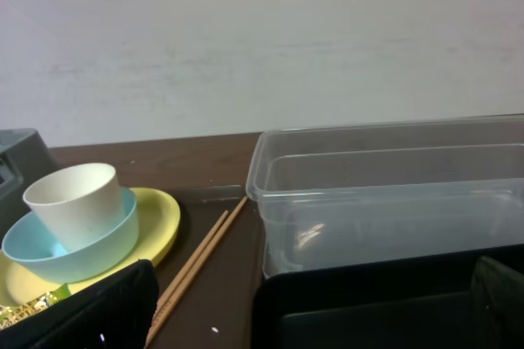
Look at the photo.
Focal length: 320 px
The gripper lines up with the yellow plate at column 21, row 286 by moving to the left.
Direction to move the gripper sideways, away from the black tray at column 394, row 304: left.
Gripper direction (vertical, image) to get closer to the black tray at column 394, row 304: down.
